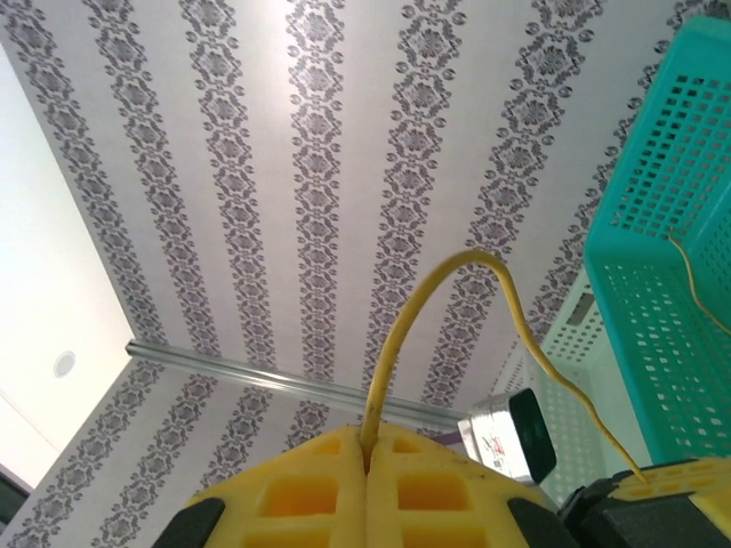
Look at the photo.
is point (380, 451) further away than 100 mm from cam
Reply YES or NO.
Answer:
NO.
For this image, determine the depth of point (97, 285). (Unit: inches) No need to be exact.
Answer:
The depth is 37 in.
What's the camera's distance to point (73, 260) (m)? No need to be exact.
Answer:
Point (73, 260) sits about 0.87 m away.
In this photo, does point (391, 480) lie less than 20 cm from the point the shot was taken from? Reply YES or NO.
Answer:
YES.
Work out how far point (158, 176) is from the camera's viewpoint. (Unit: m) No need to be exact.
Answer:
It's 0.73 m away.
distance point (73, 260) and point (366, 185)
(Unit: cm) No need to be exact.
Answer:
Estimated: 62 cm.
